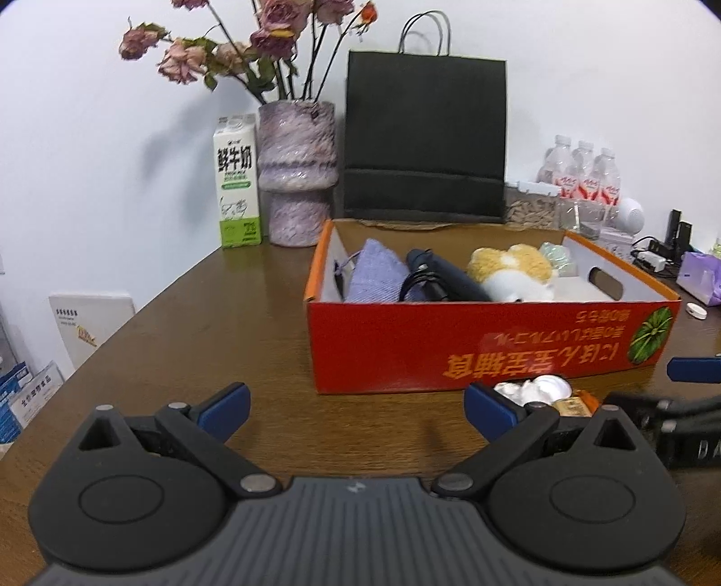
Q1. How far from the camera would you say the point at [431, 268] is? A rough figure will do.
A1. 25 cm from the camera.

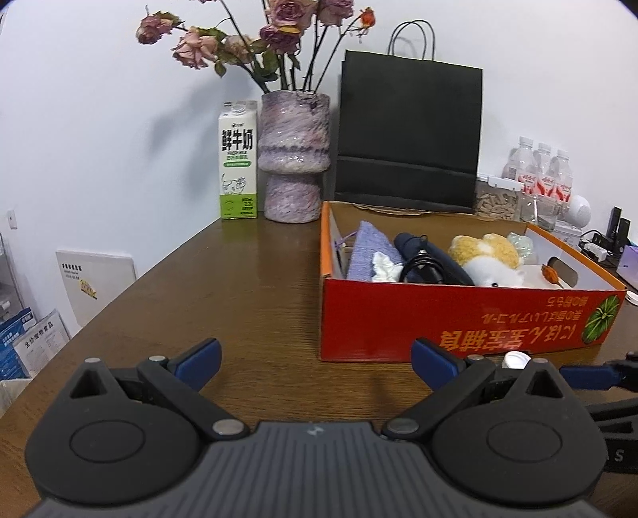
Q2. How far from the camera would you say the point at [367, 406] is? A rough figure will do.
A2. 18 cm from the camera.

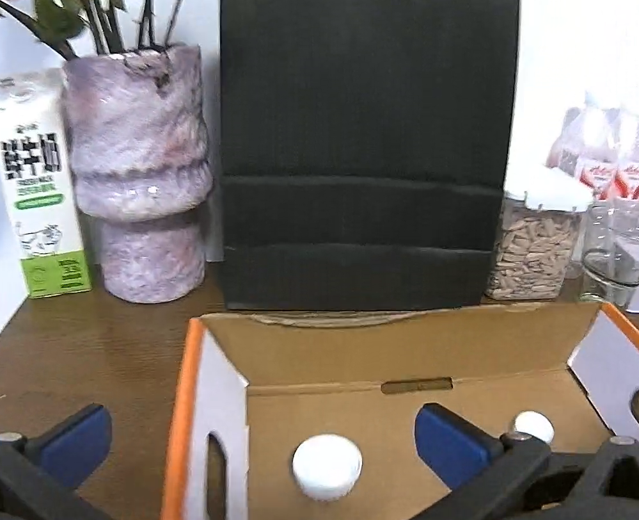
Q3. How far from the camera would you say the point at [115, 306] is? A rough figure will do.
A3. 45 cm from the camera.

